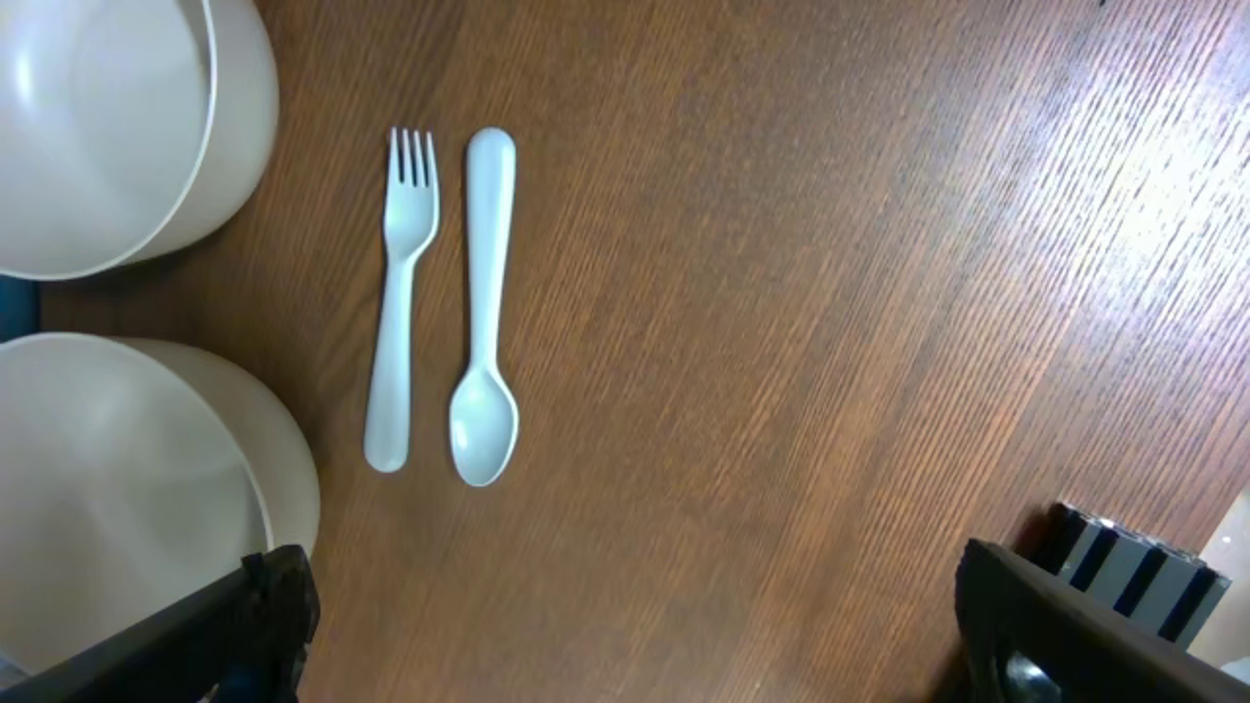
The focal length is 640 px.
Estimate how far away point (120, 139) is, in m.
0.305
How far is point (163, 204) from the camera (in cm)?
30.6
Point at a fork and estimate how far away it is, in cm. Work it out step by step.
Location: (411, 221)
Edge pixels: (389, 472), (418, 131)
Span in pixels = √((418 - 389)² + (472 - 131)²) = 342 px
Real span ≈ 16.2 cm
Distance = focal length × real span / span in pixels = 640 × 16.2 / 342 = 30.3 cm
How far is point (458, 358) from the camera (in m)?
0.301
